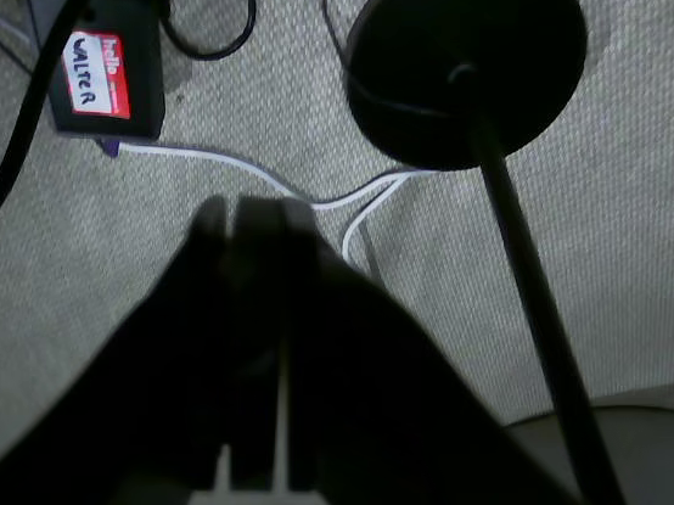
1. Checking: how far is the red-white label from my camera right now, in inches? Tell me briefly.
It's 20 inches away.
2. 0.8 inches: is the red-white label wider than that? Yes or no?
yes
